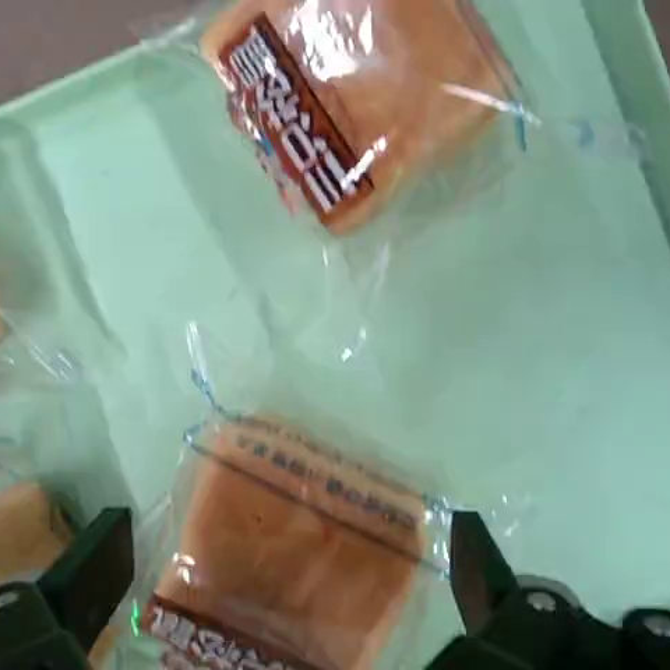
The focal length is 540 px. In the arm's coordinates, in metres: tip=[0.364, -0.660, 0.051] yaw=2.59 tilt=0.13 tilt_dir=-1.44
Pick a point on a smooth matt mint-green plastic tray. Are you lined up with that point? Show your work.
Smooth matt mint-green plastic tray: at (589, 341)
Where the gripper would land: (295, 517)
Error right in the picture ≈ 0.100 m
Error up in the picture ≈ 0.050 m
Picture right, in the arm's axes = (cos(yaw), sin(yaw)) = (cos(2.59), sin(2.59)) = (-0.852, 0.524)
Picture up, in the arm's axes = (-sin(yaw), cos(yaw)) = (-0.524, -0.852)
Move = error right × picture right + error up × picture up = 0.100 × (-0.852, 0.524) + 0.050 × (-0.524, -0.852) = (-0.111, 0.010) m
Target = tip + move = (0.364, -0.660) + (-0.111, 0.010) = (0.253, -0.650) m
Length of the move = √((-0.111)² + 0.010²) = 0.111 m
Lined up (within 0.02 m)? 0.111 ≥ 0.02, so no
